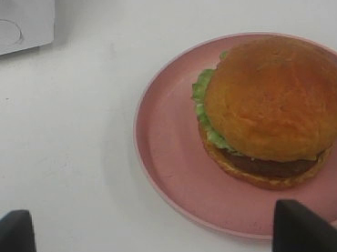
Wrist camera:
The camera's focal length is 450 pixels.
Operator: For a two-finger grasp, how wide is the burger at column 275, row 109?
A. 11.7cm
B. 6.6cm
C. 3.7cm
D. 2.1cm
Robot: A
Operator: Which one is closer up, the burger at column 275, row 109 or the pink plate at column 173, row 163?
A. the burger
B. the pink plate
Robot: A
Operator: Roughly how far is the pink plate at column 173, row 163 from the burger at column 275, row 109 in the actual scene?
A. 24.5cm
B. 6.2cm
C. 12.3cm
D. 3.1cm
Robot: C
